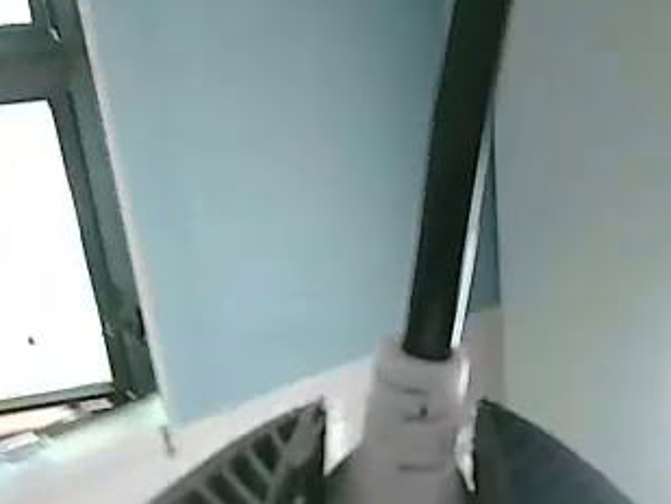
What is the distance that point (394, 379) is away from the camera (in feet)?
0.414

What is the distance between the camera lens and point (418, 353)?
0.412 ft

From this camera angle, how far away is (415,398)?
125 millimetres

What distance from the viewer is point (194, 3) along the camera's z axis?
1.300 m

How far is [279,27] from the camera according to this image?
1.360 meters

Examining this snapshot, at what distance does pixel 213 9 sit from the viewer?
1.314 m

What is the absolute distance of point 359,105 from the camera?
1.443m

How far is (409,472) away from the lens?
12.4cm
